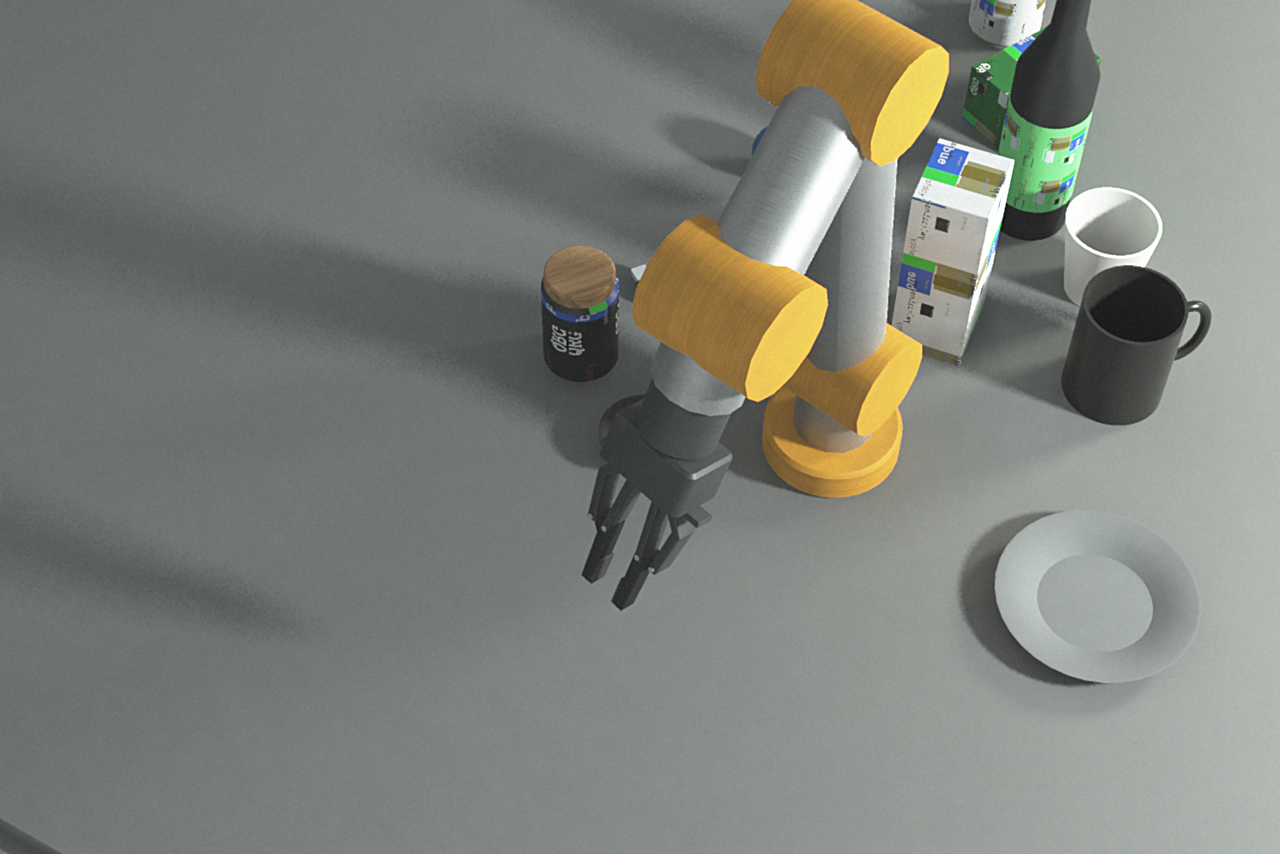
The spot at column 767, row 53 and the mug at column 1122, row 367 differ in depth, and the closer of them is the spot at column 767, row 53.
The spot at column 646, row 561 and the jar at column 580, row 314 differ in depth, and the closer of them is the spot at column 646, row 561.
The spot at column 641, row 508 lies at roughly one hundred eighty-seven centimetres from the camera.
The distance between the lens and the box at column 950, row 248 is one hundred eighty-six centimetres.
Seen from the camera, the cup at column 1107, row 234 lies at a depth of two hundred two centimetres.
